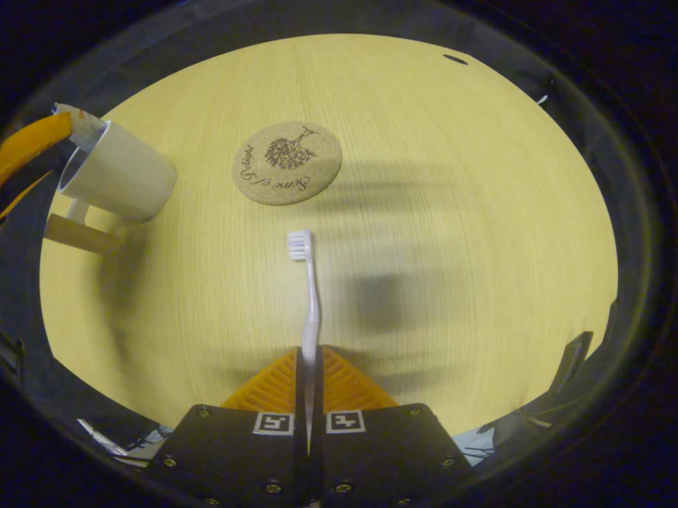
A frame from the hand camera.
Say whether the worktop located at (458, 212) sits closer to the lens than the spot at (217, 411) does.
A. No B. Yes
Answer: A
Is it the spot at (390, 432) or the spot at (377, 168) that's closer to the camera?
A. the spot at (377, 168) B. the spot at (390, 432)
Answer: B
What's the distance to the spot at (368, 248) from the camera position?
A. 17.3 cm B. 8.5 cm C. 4.2 cm
Answer: A
From this vantage point, how far off is the spot at (337, 233)?
A. 8.3 cm B. 3.9 cm C. 17.7 cm
Answer: C
what is distance of the spot at (225, 156) to the camera
A. 39.5 cm B. 20.5 cm
Answer: B
